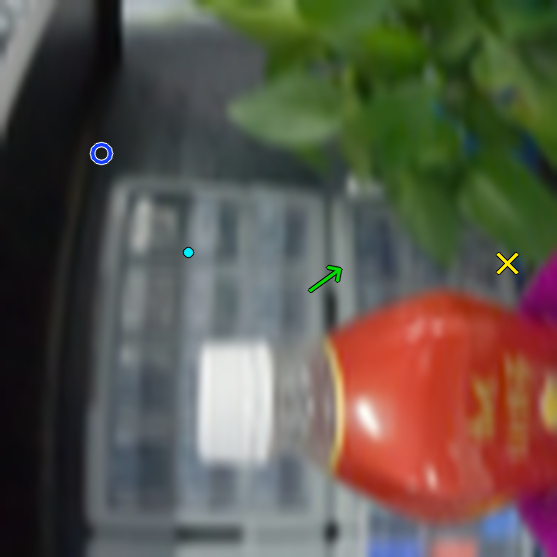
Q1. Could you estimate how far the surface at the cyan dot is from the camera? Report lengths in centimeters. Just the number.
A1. 40.9

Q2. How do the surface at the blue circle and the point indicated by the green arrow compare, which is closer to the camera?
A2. point indicated by the green arrow

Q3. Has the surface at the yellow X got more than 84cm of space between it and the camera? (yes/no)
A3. no

